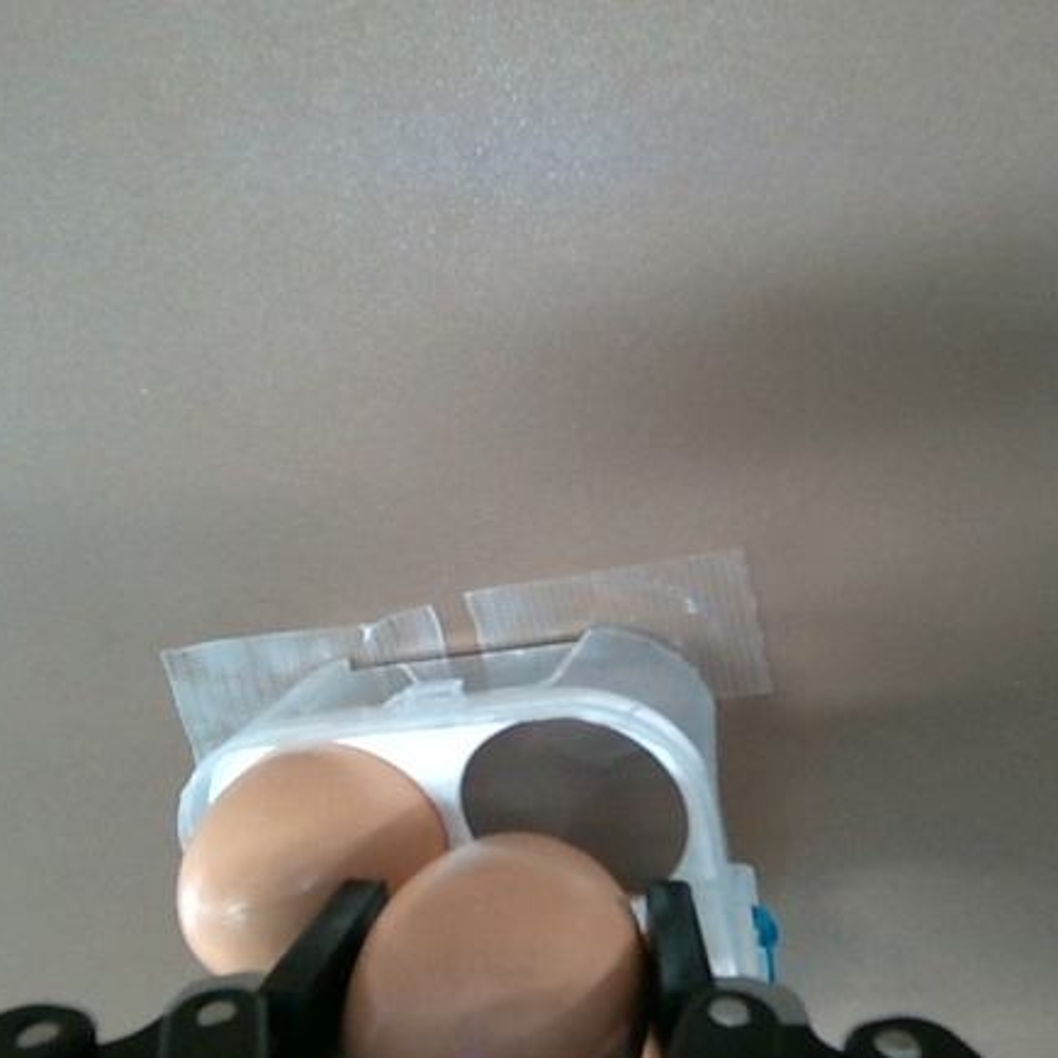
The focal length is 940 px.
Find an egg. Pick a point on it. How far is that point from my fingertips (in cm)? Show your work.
Where the fingertips would meet: at (515, 930), depth ≈ 16.4 cm
Egg: at (319, 815), depth ≈ 15.6 cm
Ahead = object depth − fingertip depth = 15.6 − 16.4 = -0.8 cm
Right of the fingertips ≈ -3.2 cm
Down from the fingertips ≈ -2.2 cm
Distance = √(ahead² + right² + down²) = √((-0.8)² + (-3.2)² + (-2.2)²) = 4.0 cm
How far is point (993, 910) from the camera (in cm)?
19.4
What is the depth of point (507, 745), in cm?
16.3
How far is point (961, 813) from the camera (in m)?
0.187
